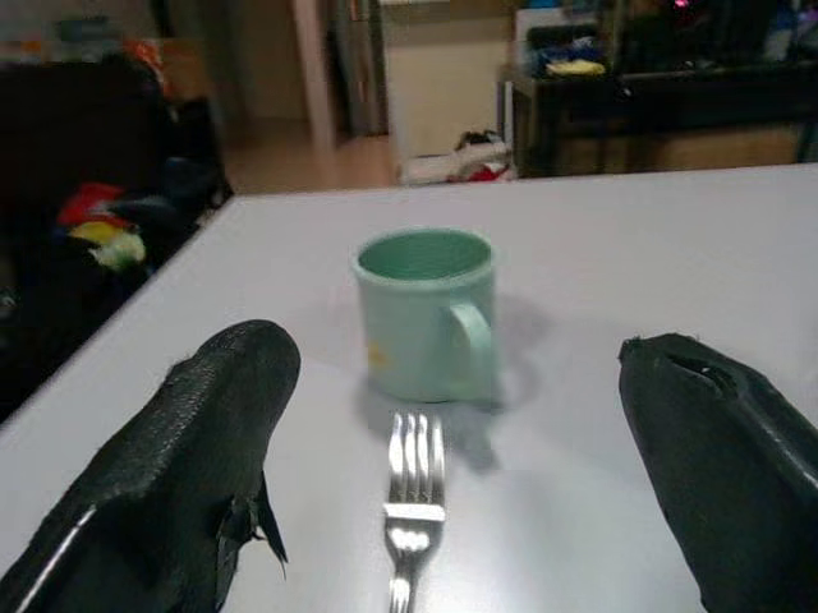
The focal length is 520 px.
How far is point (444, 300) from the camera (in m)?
0.248
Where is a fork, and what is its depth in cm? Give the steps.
Location: (413, 491)
Edges: (384, 512), (445, 512)
Size in the image = 445 - 384 = 61 px
Real size ≈ 2.6 cm
Depth = focal length × real size / size in the image = 520 × 2.6 / 61 = 22.2 cm
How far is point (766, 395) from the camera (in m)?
0.069
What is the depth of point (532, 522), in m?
0.218
